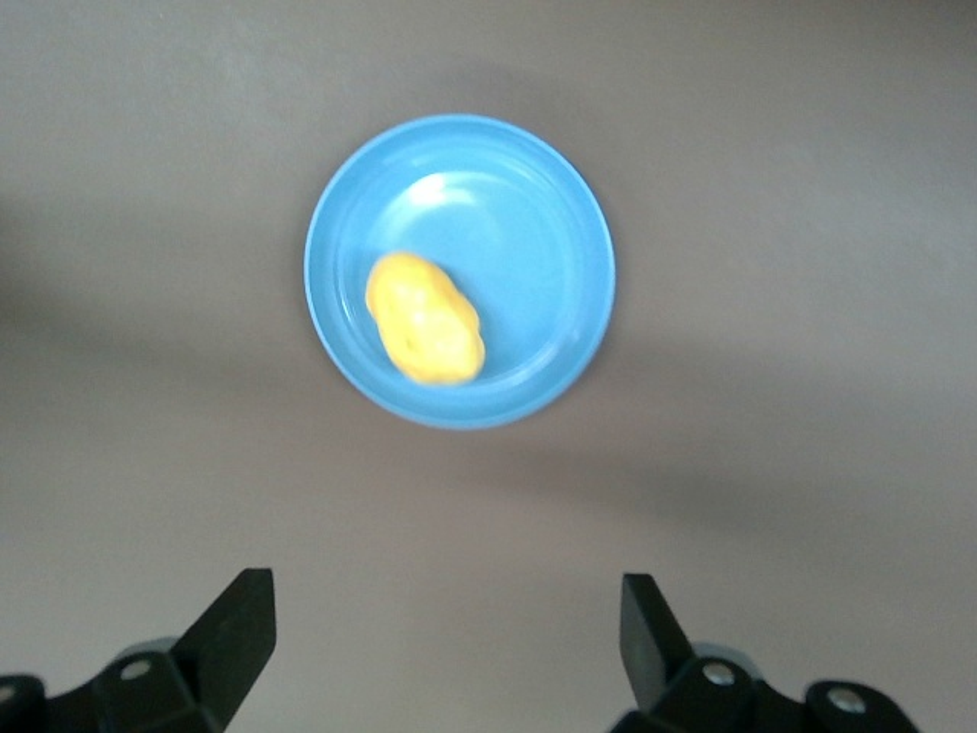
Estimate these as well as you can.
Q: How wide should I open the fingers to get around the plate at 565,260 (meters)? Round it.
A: ~0.20 m.
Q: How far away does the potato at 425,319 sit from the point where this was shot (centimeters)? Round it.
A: ~36 cm.
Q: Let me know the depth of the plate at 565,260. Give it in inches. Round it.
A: ~15 in.
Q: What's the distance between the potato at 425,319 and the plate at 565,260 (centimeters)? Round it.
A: ~10 cm.
